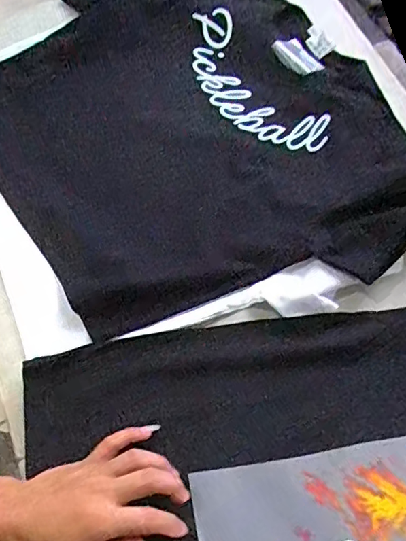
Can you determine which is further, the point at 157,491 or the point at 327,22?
the point at 327,22

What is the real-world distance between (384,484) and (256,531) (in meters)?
0.13

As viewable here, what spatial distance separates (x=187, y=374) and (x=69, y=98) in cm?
40.8

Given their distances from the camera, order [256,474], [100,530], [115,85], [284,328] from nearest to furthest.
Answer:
1. [100,530]
2. [256,474]
3. [284,328]
4. [115,85]

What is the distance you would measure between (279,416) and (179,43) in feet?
1.70

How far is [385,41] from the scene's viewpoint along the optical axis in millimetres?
1917

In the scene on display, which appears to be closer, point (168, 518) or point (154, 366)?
point (168, 518)

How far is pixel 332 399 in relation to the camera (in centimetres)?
51.4

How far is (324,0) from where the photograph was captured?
766mm

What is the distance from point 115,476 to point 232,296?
0.22 meters

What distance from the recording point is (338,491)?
1.564 ft

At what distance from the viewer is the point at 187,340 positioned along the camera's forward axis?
1.759ft

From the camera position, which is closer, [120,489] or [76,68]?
[120,489]

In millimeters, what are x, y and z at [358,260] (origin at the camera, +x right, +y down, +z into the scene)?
(169, -10, 566)

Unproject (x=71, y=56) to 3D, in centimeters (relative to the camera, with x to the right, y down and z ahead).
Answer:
(-18.3, -29.8, 70.4)

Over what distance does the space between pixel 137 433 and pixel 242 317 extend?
0.546ft

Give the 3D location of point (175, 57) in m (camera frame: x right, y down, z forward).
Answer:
(-0.038, -0.292, 0.704)

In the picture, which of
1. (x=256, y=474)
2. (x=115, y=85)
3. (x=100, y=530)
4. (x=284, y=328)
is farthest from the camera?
(x=115, y=85)

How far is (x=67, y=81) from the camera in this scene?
692mm

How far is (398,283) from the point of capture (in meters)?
0.57

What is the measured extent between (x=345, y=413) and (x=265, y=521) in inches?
5.20

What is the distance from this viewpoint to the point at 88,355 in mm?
512

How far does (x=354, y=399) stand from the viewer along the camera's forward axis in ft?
1.69
